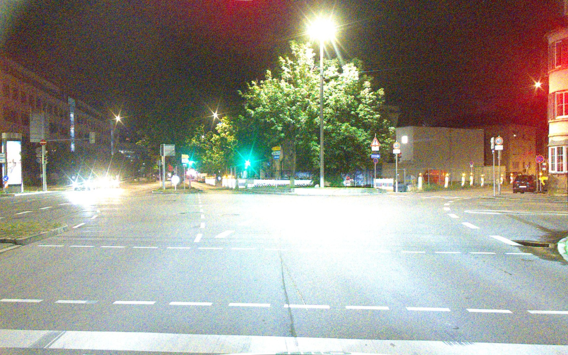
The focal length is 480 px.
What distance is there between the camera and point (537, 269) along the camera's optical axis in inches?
312

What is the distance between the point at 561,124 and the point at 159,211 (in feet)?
80.2

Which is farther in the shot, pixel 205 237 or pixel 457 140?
pixel 457 140

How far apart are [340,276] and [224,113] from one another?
194ft

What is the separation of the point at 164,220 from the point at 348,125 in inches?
1145

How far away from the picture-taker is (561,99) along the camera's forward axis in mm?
29905

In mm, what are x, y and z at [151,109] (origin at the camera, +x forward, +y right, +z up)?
(59273, -17067, 7655)

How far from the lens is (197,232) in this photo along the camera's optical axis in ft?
41.8

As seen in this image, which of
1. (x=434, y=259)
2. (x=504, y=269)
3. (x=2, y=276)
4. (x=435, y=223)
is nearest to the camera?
(x=2, y=276)

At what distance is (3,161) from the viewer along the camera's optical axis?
36852 mm

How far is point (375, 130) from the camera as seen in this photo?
44.2 metres

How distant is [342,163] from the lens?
146 ft

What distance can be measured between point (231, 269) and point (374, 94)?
39593 mm

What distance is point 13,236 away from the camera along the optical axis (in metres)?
10.6

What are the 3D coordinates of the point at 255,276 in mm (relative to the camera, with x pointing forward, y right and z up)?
(7442, -517, -1505)

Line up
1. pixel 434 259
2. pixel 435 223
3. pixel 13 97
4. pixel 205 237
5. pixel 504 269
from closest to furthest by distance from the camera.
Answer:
1. pixel 504 269
2. pixel 434 259
3. pixel 205 237
4. pixel 435 223
5. pixel 13 97

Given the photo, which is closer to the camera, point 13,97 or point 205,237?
point 205,237

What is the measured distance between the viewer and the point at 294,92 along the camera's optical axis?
40.4m

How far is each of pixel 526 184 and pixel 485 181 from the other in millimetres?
28814

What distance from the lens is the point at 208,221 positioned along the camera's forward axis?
621 inches

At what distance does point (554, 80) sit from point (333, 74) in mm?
18405

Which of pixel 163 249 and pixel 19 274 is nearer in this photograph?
pixel 19 274

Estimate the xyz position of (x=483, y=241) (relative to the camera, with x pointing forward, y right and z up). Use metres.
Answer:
(11.07, 4.52, -1.47)
